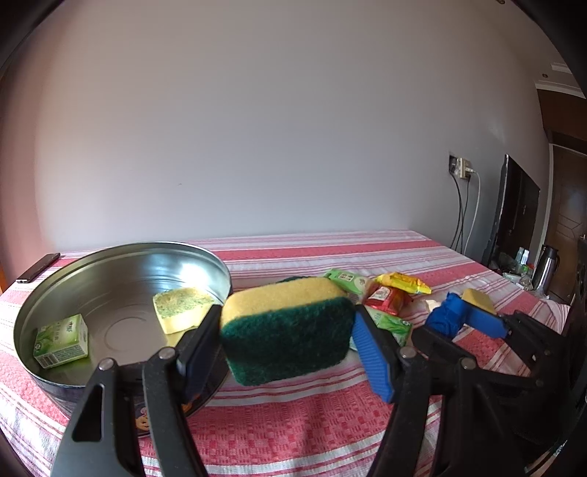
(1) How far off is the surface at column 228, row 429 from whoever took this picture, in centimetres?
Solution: 11.9
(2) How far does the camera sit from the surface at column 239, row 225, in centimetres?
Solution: 52.6
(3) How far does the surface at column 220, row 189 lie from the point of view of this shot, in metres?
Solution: 0.483
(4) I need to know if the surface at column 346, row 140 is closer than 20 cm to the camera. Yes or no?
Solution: No
